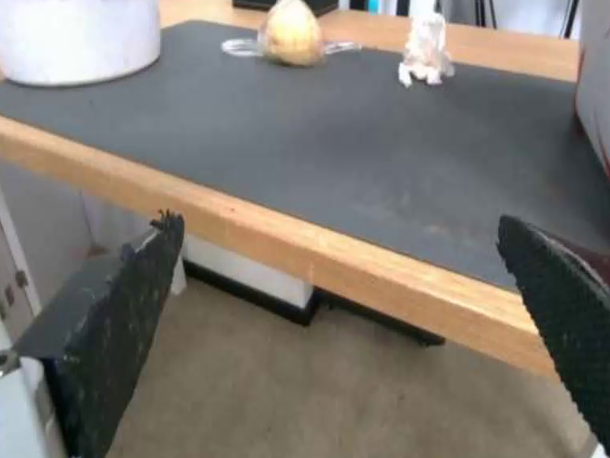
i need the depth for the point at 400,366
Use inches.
~48 inches

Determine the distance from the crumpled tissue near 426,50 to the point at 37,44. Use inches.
~18 inches

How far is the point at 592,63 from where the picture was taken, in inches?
~11 inches

